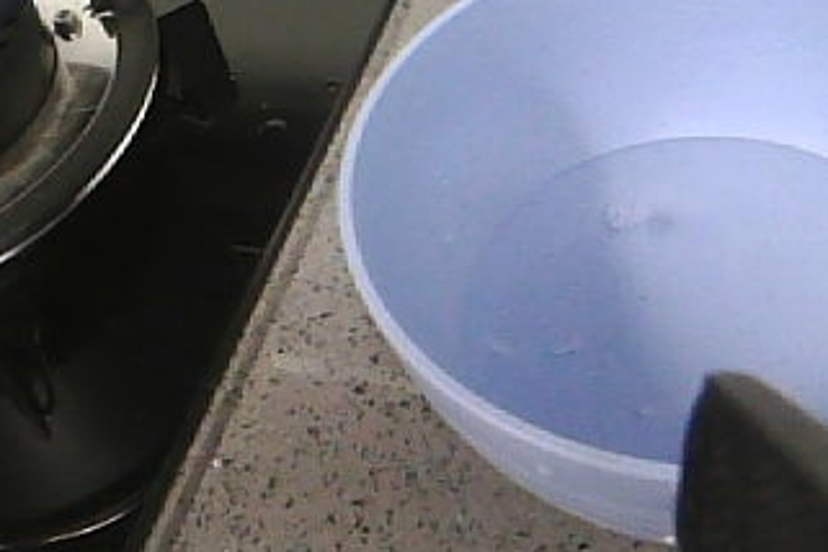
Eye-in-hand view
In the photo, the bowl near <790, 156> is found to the right of the gripper.
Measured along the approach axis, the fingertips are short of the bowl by 0.191 meters.
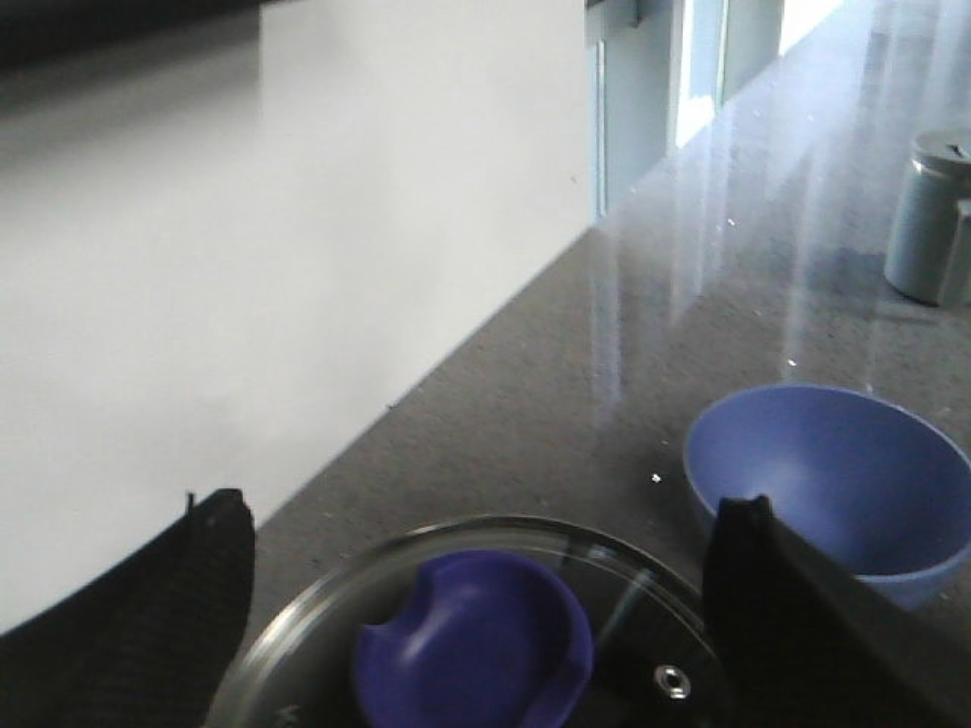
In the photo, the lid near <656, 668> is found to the right of the gripper.
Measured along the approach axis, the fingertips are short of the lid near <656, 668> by 0.076 meters.
